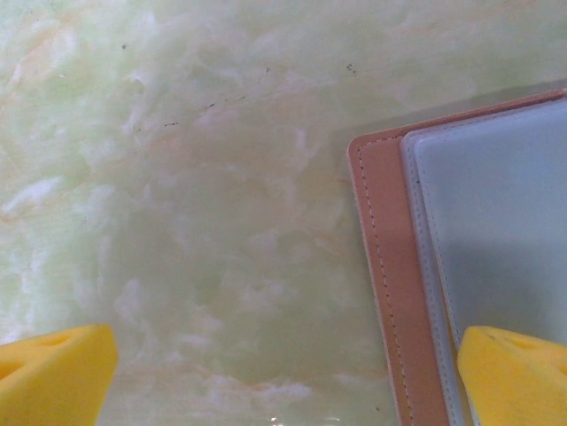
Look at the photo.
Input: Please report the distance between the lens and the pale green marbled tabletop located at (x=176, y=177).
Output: 12.6 centimeters
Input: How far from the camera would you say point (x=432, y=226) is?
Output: 9.6 centimeters
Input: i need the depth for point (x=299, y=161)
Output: 11.7 centimeters
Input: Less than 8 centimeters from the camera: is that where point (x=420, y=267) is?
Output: no
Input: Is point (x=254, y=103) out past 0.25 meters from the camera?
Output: no
